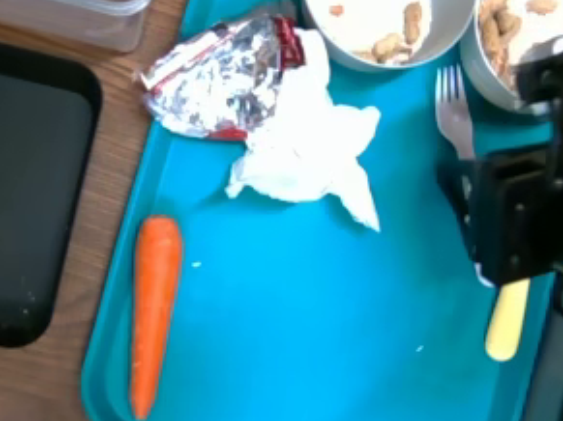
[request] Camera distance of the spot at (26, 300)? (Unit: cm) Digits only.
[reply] 40.5
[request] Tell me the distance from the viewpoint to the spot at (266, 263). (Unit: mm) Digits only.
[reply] 440
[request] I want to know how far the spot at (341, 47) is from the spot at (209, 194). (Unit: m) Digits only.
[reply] 0.130
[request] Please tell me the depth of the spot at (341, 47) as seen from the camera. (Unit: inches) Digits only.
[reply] 16.8
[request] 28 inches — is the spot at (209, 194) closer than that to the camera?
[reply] Yes
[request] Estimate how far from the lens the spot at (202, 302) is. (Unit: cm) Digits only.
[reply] 42.8
